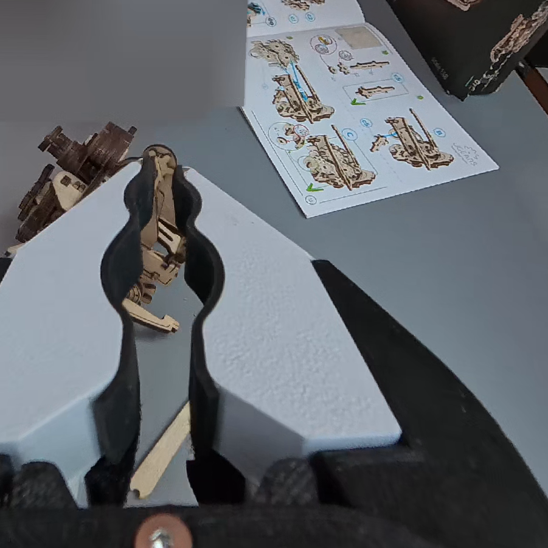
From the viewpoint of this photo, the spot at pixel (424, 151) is 326 mm away.
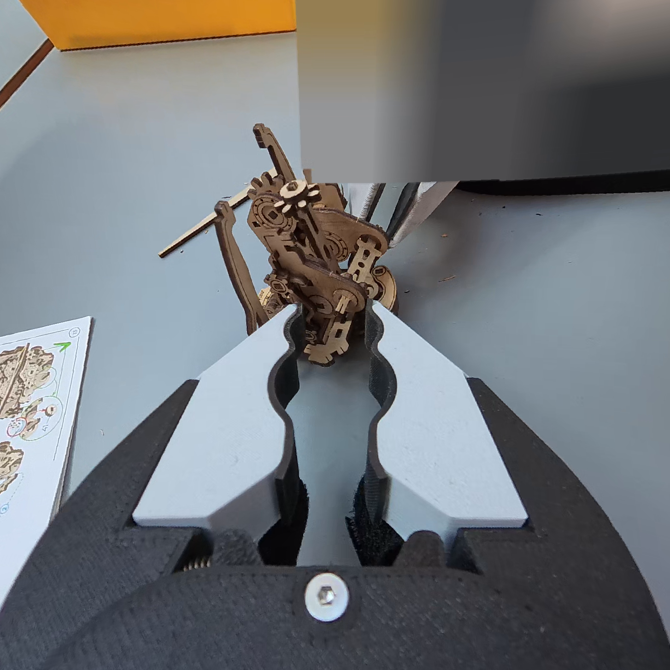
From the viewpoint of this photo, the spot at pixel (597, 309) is 176 mm away.
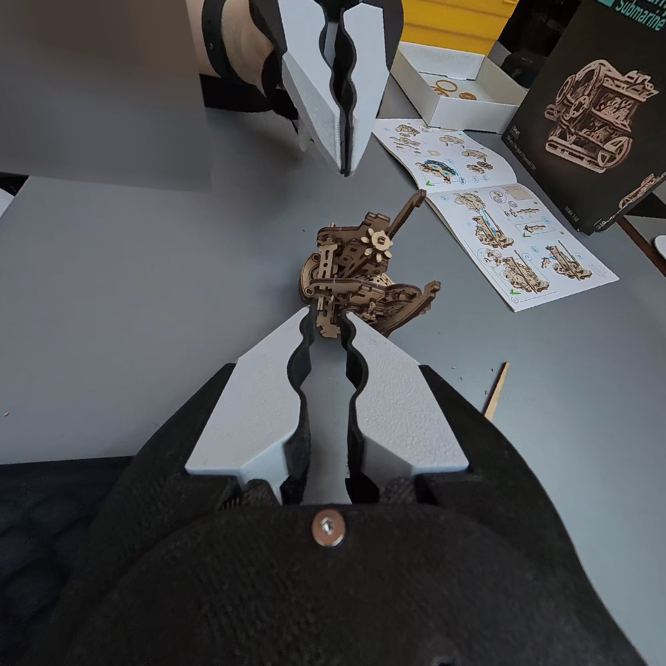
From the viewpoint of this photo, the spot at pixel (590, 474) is 169 mm away.
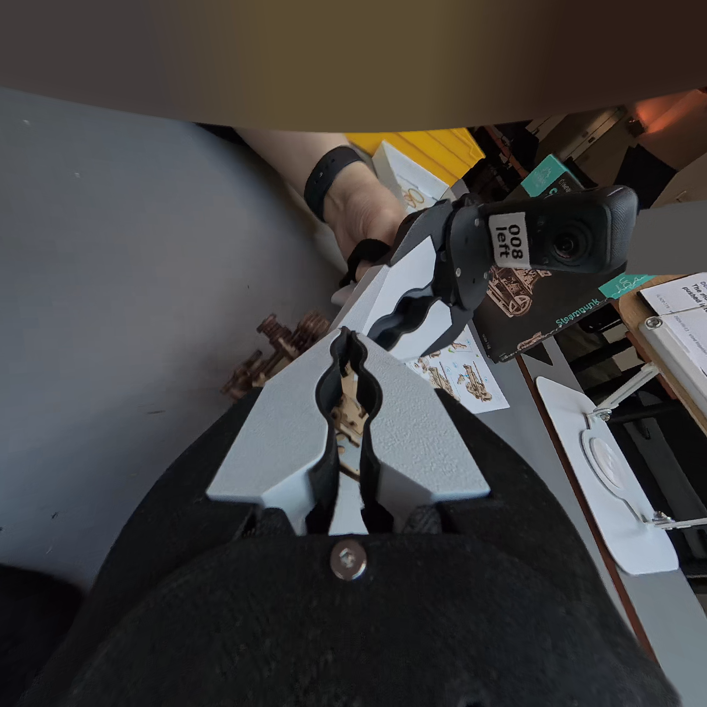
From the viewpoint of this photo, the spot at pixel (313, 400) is 90 mm away.
